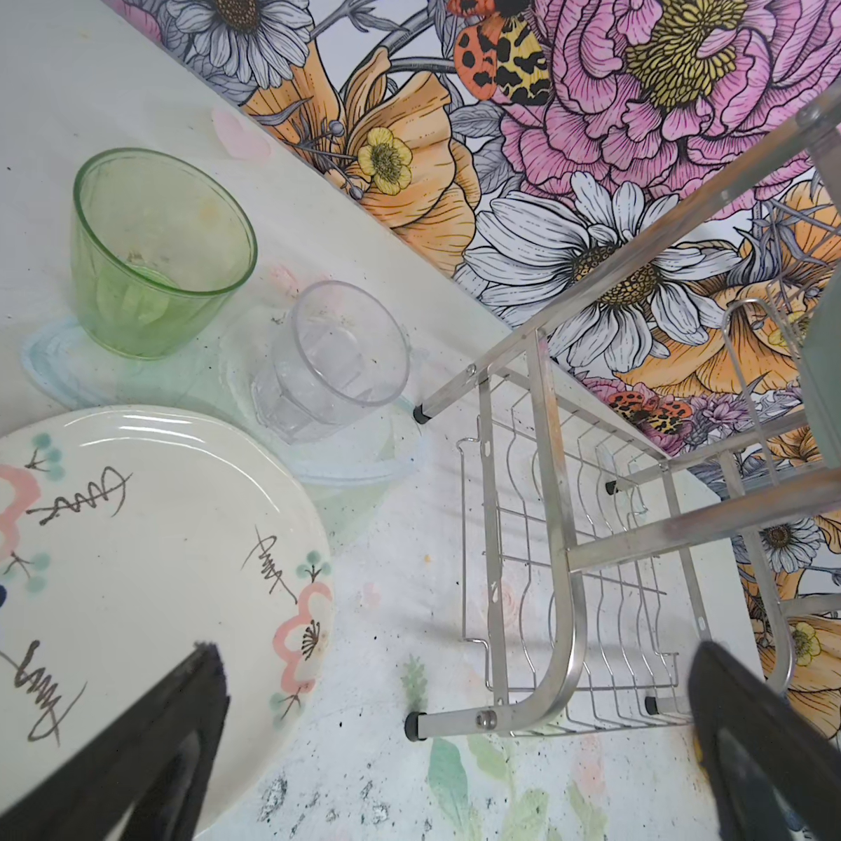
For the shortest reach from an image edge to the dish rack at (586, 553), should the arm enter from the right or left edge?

Right

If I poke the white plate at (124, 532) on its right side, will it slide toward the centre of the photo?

No

